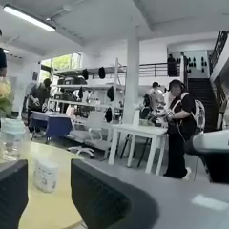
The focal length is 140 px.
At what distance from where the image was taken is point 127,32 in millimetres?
3416

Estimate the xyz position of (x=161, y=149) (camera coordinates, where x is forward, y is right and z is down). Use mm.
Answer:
(2484, 772, 558)

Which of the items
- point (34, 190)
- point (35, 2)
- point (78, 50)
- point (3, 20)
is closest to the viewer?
point (34, 190)

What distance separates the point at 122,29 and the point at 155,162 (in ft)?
10.445

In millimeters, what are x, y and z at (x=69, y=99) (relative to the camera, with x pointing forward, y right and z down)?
(3754, -1194, -388)

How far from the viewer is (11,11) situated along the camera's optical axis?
169.9cm

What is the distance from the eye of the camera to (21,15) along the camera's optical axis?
1.898m

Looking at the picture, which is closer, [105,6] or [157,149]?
[105,6]

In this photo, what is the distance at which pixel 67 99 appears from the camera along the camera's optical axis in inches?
147.93

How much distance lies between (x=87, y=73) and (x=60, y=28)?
4.800ft

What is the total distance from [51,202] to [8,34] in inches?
189.97

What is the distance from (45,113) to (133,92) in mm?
2000

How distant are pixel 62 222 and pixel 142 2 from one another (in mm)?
3223

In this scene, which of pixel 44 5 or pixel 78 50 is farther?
pixel 78 50

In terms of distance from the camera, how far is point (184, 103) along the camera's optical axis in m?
2.013

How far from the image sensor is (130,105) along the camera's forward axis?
3.338 m

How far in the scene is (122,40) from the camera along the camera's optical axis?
11.844 feet

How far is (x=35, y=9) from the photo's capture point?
2.260 meters

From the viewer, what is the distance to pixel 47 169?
0.329 metres

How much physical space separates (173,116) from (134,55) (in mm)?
1931

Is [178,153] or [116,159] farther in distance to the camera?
[116,159]

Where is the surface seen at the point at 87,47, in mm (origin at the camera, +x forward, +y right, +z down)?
(3997, -709, -2004)

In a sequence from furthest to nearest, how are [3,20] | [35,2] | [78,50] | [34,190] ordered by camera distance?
[78,50] > [3,20] > [35,2] > [34,190]
